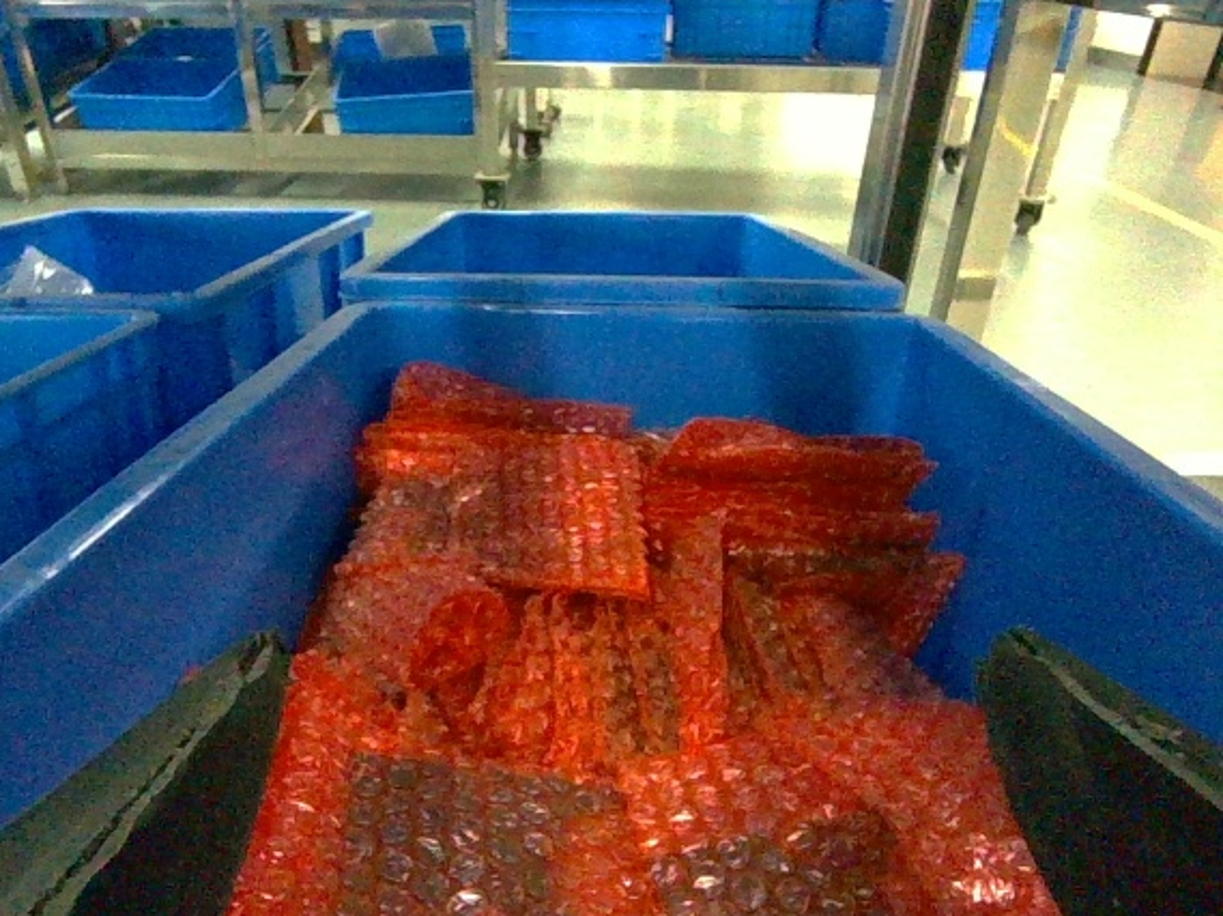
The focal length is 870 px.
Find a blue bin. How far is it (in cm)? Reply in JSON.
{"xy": [699, 244], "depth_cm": 95.3}
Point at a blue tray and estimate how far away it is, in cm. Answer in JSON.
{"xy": [237, 280], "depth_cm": 59.7}
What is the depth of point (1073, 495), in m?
0.335
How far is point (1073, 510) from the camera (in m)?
0.334
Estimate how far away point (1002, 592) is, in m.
0.374
